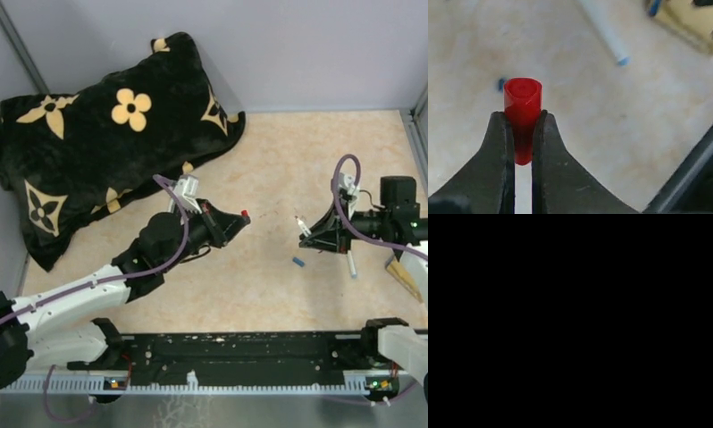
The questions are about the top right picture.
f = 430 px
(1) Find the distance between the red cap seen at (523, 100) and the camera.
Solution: 13.3 cm
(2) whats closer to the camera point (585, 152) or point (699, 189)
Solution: Point (585, 152)
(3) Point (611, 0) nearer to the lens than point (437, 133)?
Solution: No
